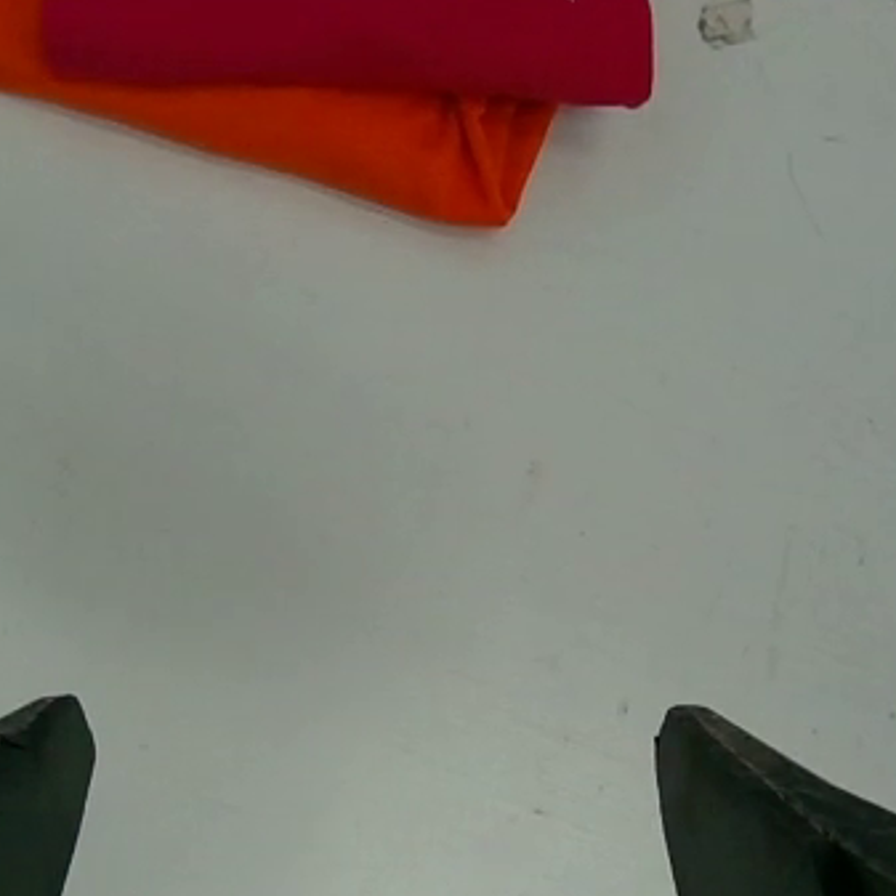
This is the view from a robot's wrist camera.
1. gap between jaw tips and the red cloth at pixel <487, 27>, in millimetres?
The gap is 326 millimetres.
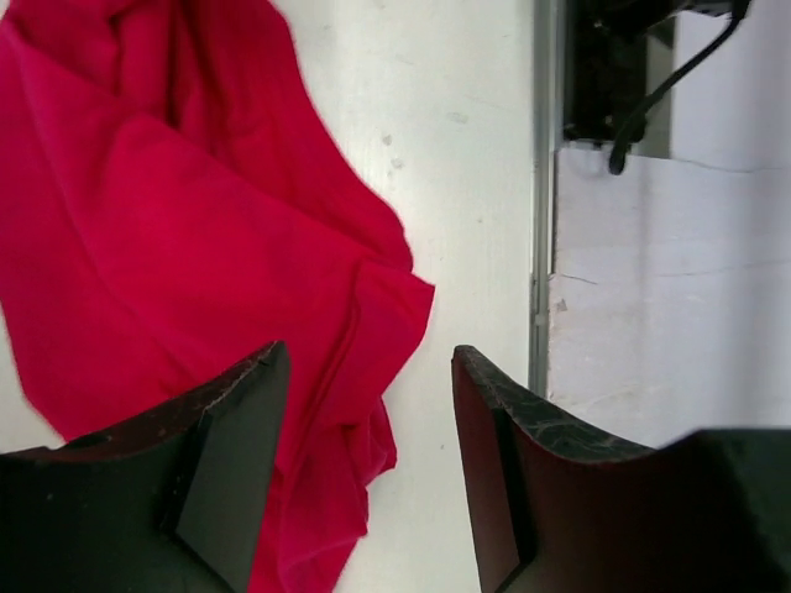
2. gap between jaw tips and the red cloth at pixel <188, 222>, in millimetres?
The gap is 126 millimetres.
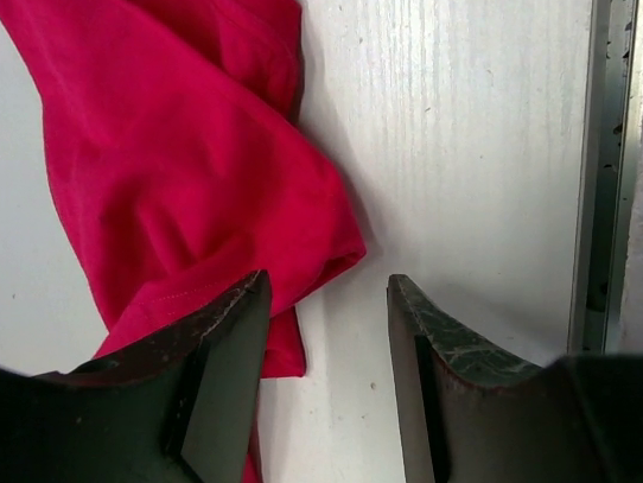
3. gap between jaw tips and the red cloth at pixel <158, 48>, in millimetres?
The gap is 115 millimetres.
